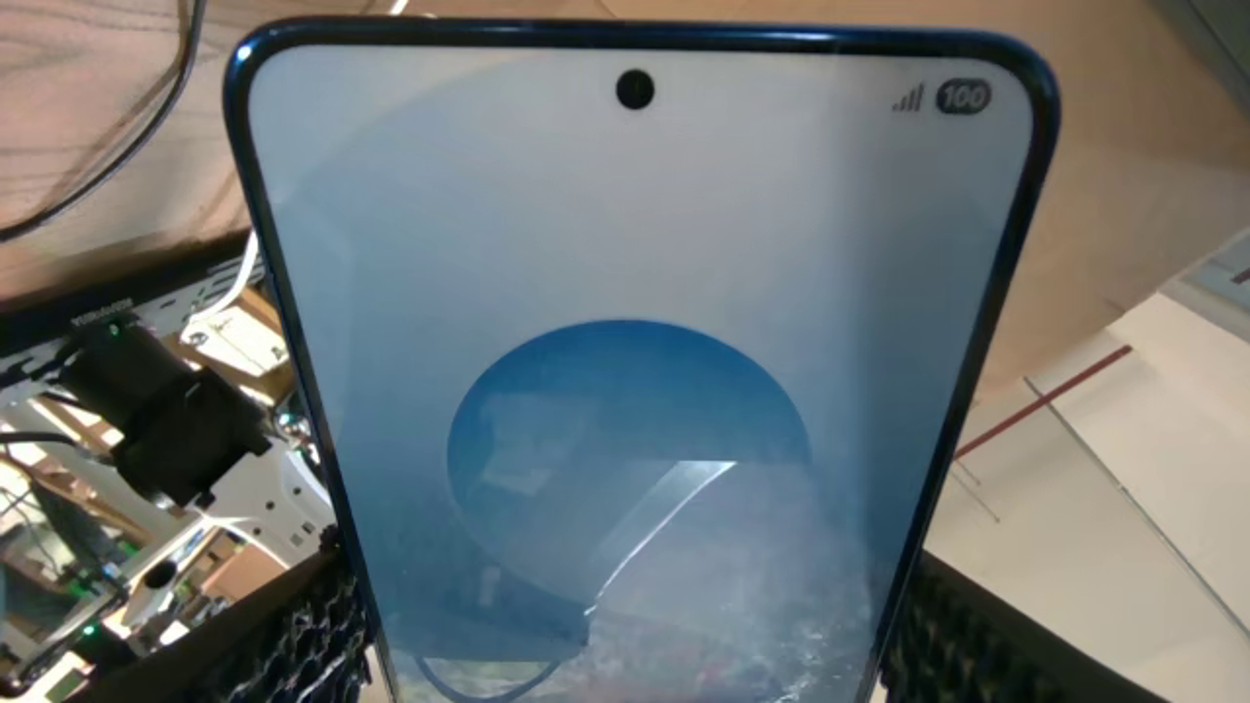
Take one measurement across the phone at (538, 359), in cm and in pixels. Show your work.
True size ≈ 7.8 cm
Endpoints: (295, 359), (981, 359)
Size in pixels = 981 - 295 = 686 px
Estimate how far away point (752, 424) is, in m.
0.077
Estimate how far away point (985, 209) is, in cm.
6.3
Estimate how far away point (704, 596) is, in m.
0.092
